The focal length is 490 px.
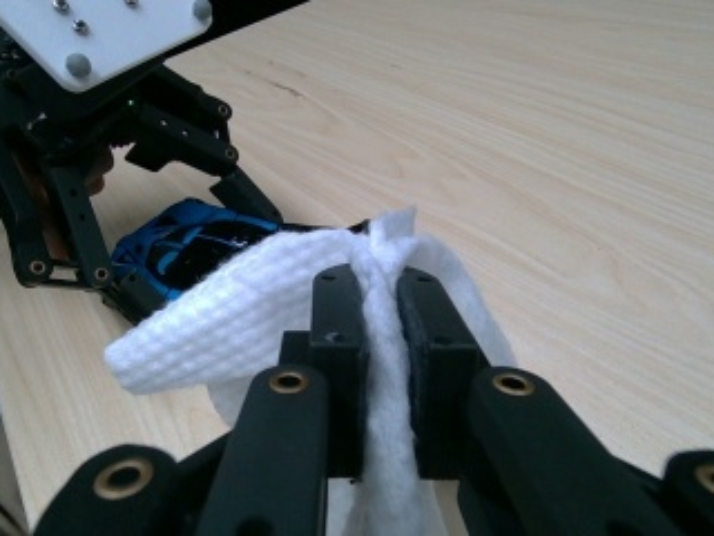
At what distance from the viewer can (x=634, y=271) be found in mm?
220

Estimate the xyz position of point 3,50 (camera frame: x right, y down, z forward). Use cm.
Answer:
(-12.0, -7.4, 15.5)

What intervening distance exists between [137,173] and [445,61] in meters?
0.256

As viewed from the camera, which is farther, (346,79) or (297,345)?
(346,79)

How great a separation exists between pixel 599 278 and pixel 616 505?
18.9 cm

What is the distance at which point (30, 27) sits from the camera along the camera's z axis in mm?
136

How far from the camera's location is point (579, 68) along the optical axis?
0.362m

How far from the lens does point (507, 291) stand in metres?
0.219

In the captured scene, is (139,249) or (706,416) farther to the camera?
(139,249)

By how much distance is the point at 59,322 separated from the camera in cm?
23.4

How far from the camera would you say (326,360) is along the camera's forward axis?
0.243ft

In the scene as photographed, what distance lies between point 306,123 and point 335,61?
110 millimetres

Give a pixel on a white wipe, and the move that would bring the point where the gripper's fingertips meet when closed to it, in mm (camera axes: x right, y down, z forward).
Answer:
[242, 313], offset (-27, 2, -3)

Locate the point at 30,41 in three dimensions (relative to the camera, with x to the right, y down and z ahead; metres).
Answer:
(-0.098, -0.068, 0.137)

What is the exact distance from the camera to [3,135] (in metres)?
0.164

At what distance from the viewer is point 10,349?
0.224 metres

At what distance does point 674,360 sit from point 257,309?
0.162m

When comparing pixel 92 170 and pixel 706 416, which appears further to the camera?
pixel 92 170
